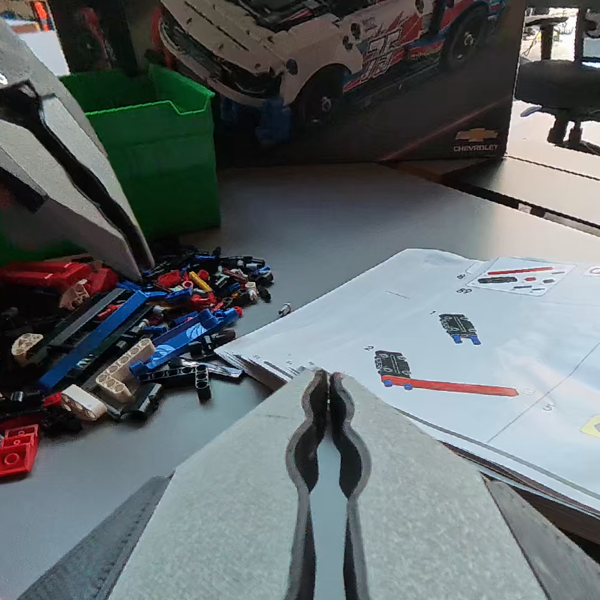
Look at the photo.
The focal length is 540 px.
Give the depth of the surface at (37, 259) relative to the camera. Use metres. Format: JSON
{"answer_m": 0.463}
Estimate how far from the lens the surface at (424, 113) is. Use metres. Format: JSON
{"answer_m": 0.627}
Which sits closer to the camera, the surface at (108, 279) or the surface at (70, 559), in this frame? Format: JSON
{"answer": "surface at (70, 559)"}
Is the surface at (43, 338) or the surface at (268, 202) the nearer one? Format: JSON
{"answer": "surface at (43, 338)"}
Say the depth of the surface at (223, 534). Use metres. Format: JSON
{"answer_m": 0.079}
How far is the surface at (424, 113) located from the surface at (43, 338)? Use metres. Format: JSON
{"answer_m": 0.453}
